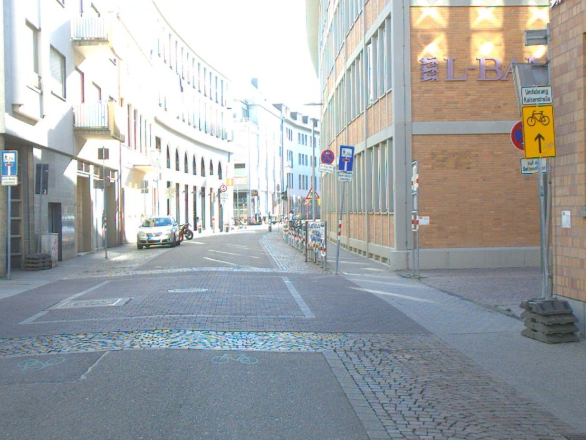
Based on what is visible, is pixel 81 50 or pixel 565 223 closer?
pixel 565 223

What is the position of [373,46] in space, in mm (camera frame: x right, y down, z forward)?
(2477, -5109, 26423)

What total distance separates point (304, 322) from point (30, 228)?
50.8ft

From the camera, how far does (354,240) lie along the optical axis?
103 feet

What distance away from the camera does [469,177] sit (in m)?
22.8

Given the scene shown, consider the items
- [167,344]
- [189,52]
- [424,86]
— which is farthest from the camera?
[189,52]

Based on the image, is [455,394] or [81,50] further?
[81,50]

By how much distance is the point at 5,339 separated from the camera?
1096cm

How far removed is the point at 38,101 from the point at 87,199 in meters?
10.2

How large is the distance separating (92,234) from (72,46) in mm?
7762

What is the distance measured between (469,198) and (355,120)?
887cm

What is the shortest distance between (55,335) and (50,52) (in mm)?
18004

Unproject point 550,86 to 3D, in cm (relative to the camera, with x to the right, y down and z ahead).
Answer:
(319, -158, 1066)

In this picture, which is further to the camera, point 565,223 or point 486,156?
point 486,156

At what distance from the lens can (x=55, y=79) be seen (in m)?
28.2

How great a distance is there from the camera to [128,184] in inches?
1782

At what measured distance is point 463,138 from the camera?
22.8m

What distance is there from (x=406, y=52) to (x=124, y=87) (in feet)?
81.7

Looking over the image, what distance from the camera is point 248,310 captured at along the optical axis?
13.3m

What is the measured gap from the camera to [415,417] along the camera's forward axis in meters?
6.74

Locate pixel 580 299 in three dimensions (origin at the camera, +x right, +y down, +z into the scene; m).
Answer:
(3.61, 0.94, 10.79)

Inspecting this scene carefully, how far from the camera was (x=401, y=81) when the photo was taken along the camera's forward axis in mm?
22612

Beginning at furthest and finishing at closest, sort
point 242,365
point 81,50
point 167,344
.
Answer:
point 81,50 → point 167,344 → point 242,365
